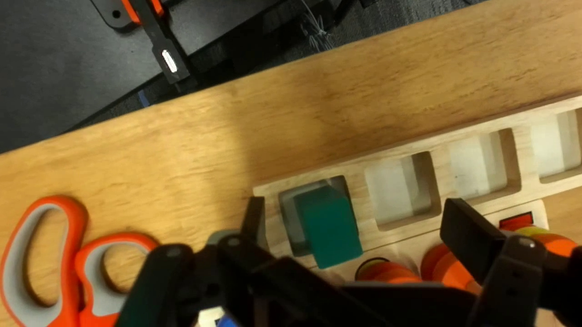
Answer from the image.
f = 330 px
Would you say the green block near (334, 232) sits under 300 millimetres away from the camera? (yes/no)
Yes
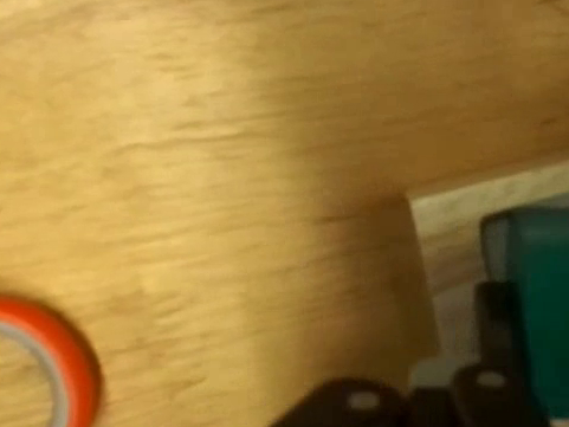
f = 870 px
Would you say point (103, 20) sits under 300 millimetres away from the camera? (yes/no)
Yes
